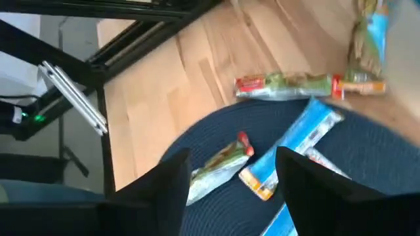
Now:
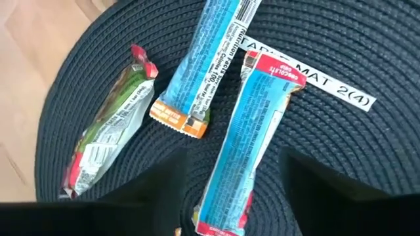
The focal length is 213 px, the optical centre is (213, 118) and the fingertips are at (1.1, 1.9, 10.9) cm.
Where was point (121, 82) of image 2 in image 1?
[228, 151]
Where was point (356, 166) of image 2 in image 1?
out of view
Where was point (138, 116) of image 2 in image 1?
[230, 173]
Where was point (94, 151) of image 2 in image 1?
[198, 185]
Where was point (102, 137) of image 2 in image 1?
[205, 179]
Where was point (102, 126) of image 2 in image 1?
[209, 173]
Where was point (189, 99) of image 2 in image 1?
[266, 175]
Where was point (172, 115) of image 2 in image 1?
[252, 180]
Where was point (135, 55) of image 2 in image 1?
[241, 137]
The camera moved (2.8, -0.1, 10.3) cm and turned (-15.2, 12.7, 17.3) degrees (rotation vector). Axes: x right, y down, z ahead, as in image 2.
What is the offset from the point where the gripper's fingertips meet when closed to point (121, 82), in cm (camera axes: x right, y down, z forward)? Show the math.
In image 1: (228, 151)
Lens distortion: small
With the camera's turn undone = (228, 151) rotated by (15.2, -12.7, -17.3) degrees = (182, 96)
Disparity in x = 182 - 121 = 61 px
Pixels from centre = 182 - 213 = -31 px
Depth = (focal length · move right - pixels from centre · move ahead) / disparity = (213 · 2.8 - (-31) · 10.3) / 61 = (596.4 - (-319.3)) / 61 = 915.7 / 61 = 15.0 cm
Right of the camera = (x - centre x) · depth / focal length = (121 - 213) · 15.0 / 213 = -6.5 cm
Down from the camera = (y - centre y) · depth / focal length = (82 - 118) · 15.0 / 213 = -2.5 cm
Offset = (right, down, depth) - fingertips = (-6.5, -2.5, 15.0) - (1.1, 1.9, 10.9) = (-7.6, -4.4, 4.1) cm
Between the fingers? no
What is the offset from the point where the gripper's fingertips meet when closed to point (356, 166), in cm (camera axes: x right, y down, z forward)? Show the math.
In image 1: out of view, so can't triangulate
Depth ≈ 13.3 cm
Right of the camera = (x - centre x) · depth / focal length = (356 - 213) · 13.3 / 213 = 8.9 cm
Down from the camera = (y - centre y) · depth / focal length = (166 - 118) · 13.3 / 213 = 3.0 cm
Offset = (right, down, depth) - fingertips = (8.9, 3.0, 13.3) - (1.1, 1.9, 10.9) = (7.8, 1.1, 2.4) cm
Between the fingers? no
